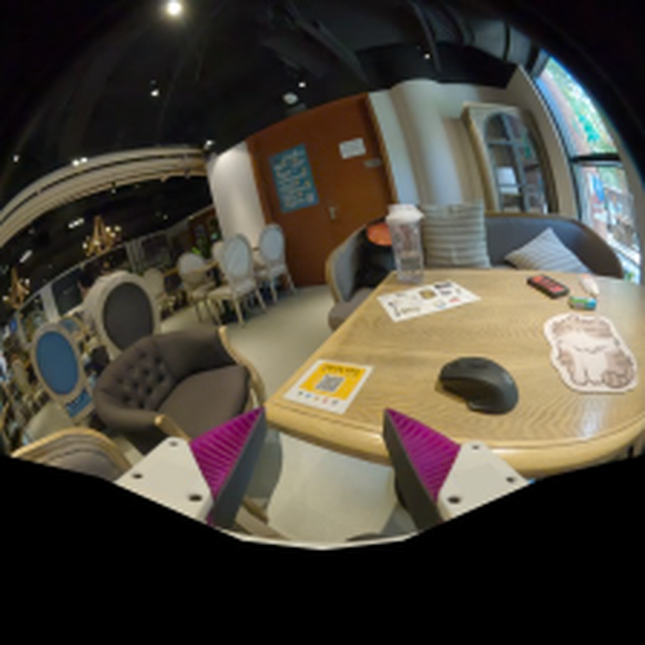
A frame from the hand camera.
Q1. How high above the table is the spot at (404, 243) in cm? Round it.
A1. 12

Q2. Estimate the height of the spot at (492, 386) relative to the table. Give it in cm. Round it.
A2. 3

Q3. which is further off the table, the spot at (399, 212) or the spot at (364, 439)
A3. spot at (399, 212)

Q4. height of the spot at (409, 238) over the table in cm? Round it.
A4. 14

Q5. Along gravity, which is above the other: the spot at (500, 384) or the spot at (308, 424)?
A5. spot at (500, 384)

